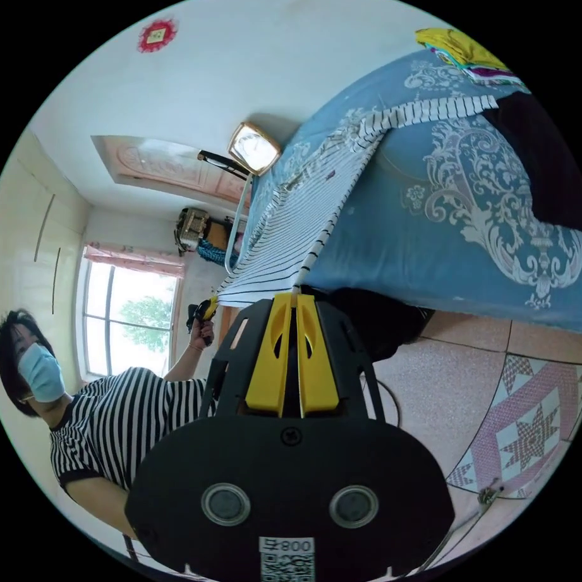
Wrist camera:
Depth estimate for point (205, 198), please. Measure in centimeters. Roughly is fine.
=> 214 centimeters.
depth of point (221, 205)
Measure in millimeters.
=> 2267 millimeters.
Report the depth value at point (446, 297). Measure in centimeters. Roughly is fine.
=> 24 centimeters.
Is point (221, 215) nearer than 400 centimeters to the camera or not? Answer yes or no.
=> Yes.
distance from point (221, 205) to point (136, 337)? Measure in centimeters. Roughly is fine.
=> 311 centimeters.
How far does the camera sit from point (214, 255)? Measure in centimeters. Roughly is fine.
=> 288 centimeters.
